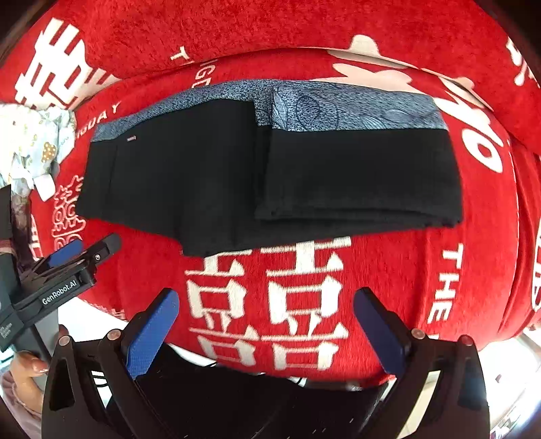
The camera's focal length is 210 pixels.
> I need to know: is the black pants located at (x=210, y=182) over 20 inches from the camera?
no
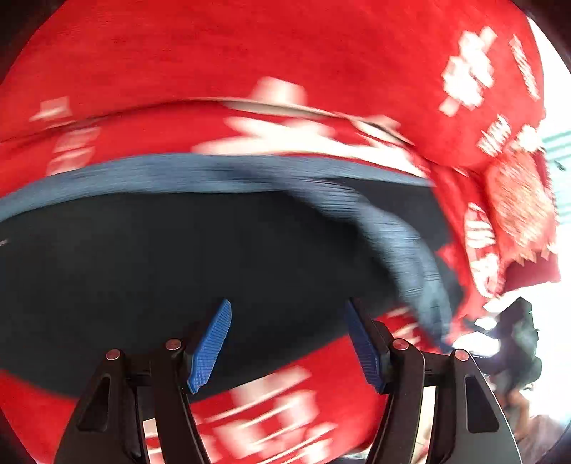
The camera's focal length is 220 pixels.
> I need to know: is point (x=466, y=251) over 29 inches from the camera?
no
